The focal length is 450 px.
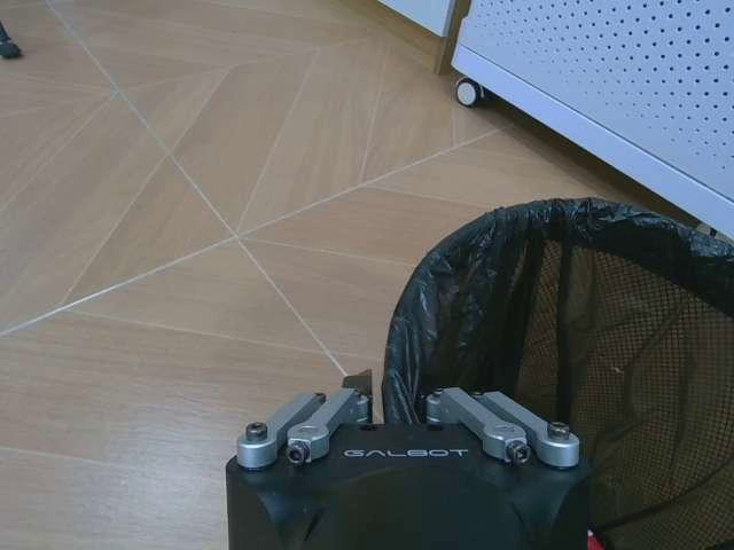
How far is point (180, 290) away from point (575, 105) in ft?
1.982

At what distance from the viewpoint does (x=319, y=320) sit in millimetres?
492

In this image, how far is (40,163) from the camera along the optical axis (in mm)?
612

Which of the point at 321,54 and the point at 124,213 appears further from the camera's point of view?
the point at 321,54

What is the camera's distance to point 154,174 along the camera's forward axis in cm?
62.0

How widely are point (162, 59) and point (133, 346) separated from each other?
2.058ft

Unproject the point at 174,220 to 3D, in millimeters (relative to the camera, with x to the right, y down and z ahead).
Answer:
(-245, -78, 566)

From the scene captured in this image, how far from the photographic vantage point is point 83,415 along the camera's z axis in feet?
1.308

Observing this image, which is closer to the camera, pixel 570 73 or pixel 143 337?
pixel 143 337

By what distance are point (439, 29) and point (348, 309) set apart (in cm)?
61.5

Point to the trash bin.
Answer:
(574, 343)

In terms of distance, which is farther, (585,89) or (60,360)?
(585,89)

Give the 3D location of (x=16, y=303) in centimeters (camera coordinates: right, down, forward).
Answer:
(-36.9, 2.2, 46.8)

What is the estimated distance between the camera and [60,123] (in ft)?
2.216

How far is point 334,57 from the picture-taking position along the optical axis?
90.3cm

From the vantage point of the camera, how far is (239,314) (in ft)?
1.590

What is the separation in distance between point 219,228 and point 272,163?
0.152 metres

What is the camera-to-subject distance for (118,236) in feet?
1.772
